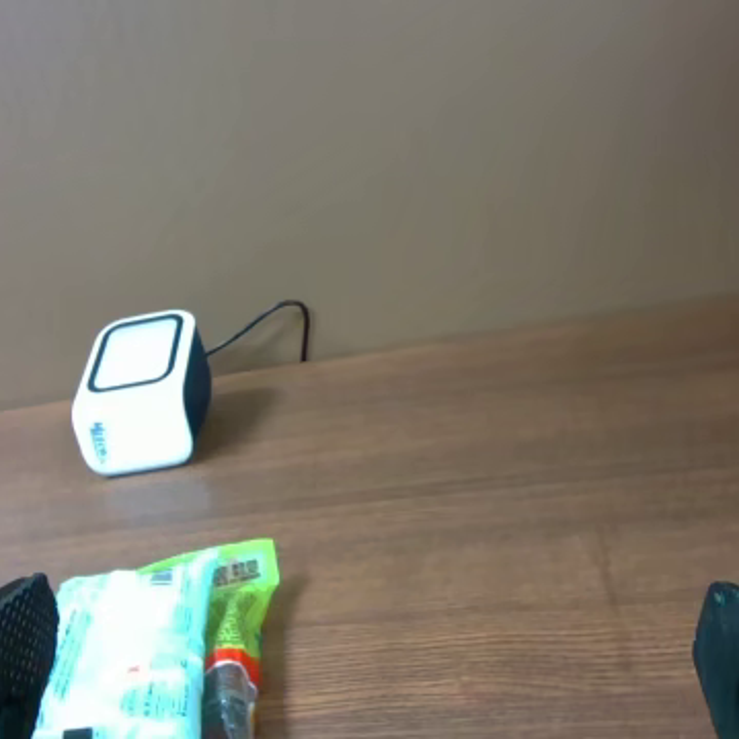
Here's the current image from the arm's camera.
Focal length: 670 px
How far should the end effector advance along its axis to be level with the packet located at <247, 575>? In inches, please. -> 7.8 in
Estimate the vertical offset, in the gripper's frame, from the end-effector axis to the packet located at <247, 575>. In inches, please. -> Down 6.8 in
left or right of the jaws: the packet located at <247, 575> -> Left
